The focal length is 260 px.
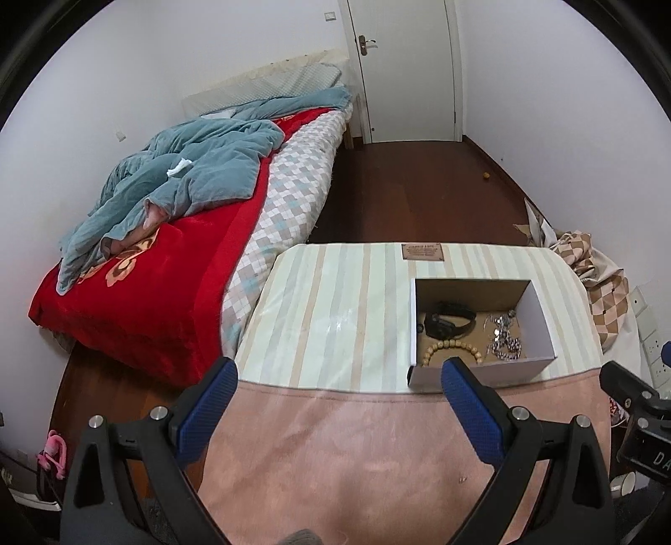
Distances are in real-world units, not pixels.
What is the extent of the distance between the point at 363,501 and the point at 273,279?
1.247 feet

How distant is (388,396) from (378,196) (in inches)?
52.46

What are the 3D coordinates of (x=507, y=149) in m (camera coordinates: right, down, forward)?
(1.108, -0.891, 1.239)

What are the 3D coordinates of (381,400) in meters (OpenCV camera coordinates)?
(0.053, 0.142, 0.291)

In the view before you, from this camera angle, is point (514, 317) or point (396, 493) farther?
point (514, 317)

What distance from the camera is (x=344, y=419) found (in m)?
0.28

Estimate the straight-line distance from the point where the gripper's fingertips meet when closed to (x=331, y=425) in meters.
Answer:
0.20

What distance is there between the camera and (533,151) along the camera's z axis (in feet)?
3.14

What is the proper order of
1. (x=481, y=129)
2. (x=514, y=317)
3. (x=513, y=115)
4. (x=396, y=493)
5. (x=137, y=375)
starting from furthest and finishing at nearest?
(x=481, y=129)
(x=513, y=115)
(x=137, y=375)
(x=514, y=317)
(x=396, y=493)

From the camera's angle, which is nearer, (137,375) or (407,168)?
(137,375)

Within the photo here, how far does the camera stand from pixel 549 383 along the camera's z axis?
0.805ft

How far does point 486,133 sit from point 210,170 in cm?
190.1

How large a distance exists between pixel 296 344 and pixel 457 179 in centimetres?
161.1

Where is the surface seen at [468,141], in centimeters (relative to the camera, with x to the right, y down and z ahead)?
(116.8, -128.5, 182.3)

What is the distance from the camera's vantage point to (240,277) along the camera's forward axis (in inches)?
16.80

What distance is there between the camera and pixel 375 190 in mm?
1489

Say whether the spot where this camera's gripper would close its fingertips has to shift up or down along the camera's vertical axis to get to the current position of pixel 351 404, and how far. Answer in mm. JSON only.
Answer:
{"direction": "down", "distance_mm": 113}

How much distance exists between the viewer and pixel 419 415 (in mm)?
269

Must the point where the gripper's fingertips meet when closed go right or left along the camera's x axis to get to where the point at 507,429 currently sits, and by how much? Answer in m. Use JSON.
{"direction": "right", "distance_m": 0.052}

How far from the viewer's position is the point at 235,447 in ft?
0.88

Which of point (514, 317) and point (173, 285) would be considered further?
point (173, 285)

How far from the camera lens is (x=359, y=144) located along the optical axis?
2110mm

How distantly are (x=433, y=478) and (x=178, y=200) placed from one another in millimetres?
830

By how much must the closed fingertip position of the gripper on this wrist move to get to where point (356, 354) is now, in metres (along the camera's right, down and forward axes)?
(0.025, 0.059, 0.208)

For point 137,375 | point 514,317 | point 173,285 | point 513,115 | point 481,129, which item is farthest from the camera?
point 481,129

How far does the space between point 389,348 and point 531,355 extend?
8.04 inches

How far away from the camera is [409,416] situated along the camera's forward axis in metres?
0.27
